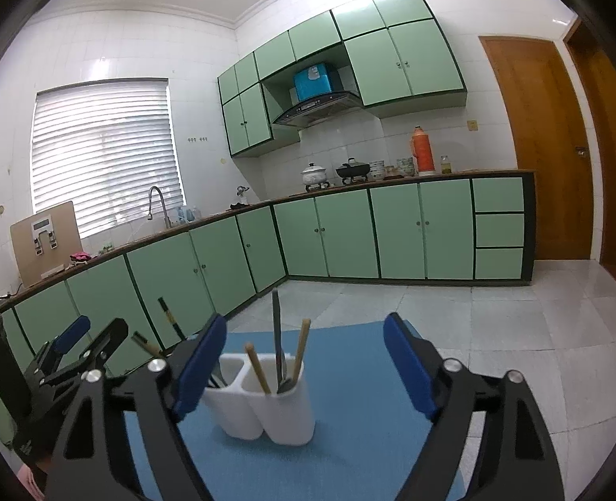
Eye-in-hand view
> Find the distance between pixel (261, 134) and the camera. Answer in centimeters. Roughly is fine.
Close to 213 cm.
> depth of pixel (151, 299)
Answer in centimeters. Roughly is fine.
129 cm, roughly.
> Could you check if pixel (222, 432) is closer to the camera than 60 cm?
Yes
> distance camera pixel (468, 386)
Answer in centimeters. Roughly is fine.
Estimated at 7 cm.
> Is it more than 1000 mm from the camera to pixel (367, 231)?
Yes
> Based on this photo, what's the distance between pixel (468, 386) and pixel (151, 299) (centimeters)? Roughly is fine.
Roughly 163 cm in a straight line.
